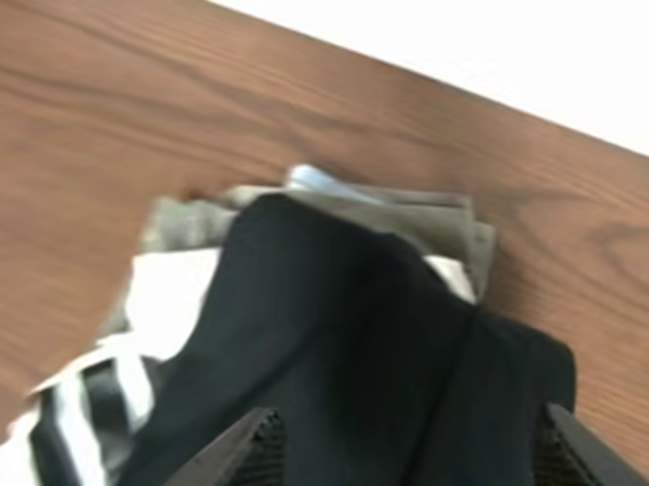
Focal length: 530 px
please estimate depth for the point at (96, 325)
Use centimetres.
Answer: 39.0 centimetres.
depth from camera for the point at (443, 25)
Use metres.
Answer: 0.420 metres.
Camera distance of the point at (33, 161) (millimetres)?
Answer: 442 millimetres.
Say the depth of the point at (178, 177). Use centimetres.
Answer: 43.4 centimetres.
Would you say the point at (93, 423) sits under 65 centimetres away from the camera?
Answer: Yes.
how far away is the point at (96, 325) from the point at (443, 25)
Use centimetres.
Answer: 34.6 centimetres.
